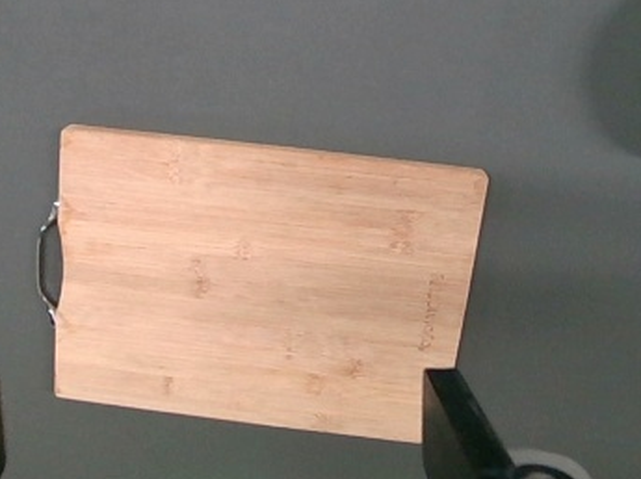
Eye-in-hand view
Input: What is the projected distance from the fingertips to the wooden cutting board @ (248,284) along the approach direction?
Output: About 16.2 in along the axis.
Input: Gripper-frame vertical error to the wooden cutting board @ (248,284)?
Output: Go 3.4 in down.
